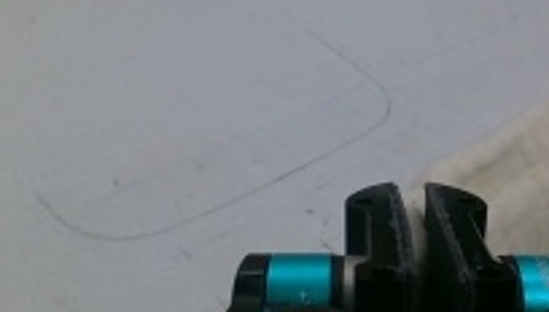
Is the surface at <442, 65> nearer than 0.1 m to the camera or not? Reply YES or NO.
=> NO
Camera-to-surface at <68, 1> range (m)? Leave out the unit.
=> 0.290
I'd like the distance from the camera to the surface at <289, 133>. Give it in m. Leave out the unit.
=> 0.228
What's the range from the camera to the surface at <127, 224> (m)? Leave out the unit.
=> 0.188
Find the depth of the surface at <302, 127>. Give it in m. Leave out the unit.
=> 0.231
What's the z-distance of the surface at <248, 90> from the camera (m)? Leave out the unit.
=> 0.247
